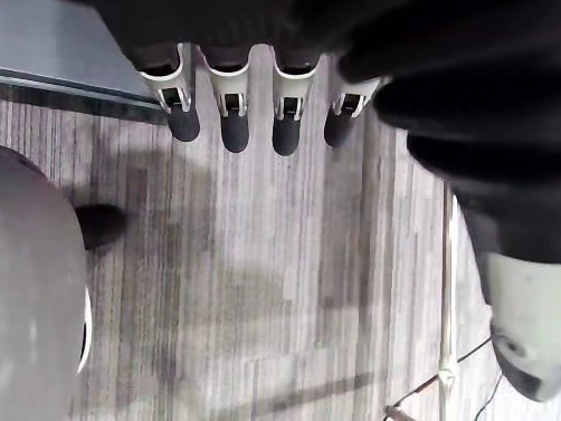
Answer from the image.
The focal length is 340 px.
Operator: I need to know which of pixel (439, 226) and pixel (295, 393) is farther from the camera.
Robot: Pixel (439, 226)
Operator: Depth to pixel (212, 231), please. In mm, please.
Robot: 654 millimetres
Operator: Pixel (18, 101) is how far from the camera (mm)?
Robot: 515 millimetres
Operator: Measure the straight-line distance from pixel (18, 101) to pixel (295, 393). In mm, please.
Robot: 749 millimetres
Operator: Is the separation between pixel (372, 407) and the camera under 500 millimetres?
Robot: No
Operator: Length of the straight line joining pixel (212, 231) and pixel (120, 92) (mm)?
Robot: 292 millimetres
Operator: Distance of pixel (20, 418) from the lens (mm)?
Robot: 135 millimetres
